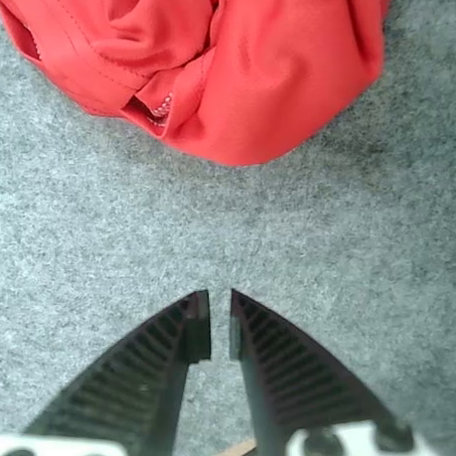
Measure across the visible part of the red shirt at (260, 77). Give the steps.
Physical span ≈ 12.8 cm
Edges: (47, 77), (378, 77)
Span in the image = 378 − 47 = 331 px
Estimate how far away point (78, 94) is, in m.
0.181
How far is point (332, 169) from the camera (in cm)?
20.7
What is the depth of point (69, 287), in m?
0.228
